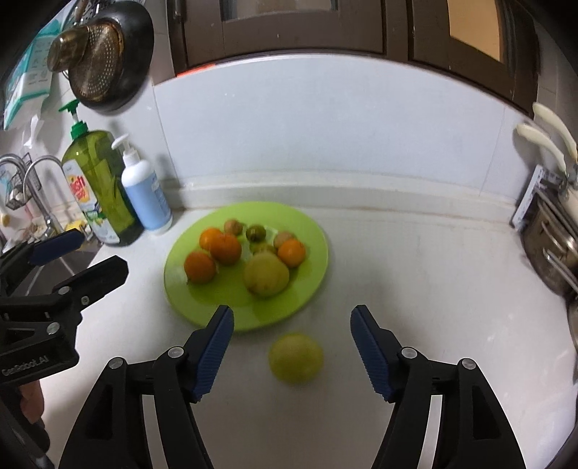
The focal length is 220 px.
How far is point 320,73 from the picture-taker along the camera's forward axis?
0.753ft

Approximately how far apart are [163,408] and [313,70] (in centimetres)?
34.6

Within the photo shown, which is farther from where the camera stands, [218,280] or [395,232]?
[395,232]

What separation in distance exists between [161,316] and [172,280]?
1.94 inches

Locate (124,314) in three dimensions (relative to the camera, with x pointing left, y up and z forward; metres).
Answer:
(0.236, -0.093, 0.238)

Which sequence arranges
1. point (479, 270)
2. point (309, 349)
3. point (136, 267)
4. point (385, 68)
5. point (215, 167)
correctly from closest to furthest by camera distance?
point (309, 349)
point (385, 68)
point (479, 270)
point (136, 267)
point (215, 167)

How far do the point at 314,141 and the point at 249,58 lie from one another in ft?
0.546

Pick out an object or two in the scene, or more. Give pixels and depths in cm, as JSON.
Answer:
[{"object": "round lime-green plate", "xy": [181, 289], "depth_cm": 25.1}, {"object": "white counter", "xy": [415, 274], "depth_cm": 26.6}, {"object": "single yellow-green fruit", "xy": [295, 357], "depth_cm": 16.6}]

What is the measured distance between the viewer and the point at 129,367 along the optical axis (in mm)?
63

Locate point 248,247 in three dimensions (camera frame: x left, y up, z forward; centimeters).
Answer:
(6.1, 0.1, 30.9)

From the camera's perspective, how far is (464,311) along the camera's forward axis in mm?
217

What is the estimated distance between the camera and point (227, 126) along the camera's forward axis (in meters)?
0.297

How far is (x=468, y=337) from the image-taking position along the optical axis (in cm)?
19.1

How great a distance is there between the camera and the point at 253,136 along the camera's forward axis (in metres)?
0.309

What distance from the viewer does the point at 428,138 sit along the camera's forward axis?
27.1cm

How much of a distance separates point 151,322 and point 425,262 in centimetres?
38.3

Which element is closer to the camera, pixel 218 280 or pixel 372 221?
pixel 218 280

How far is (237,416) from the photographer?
161 millimetres
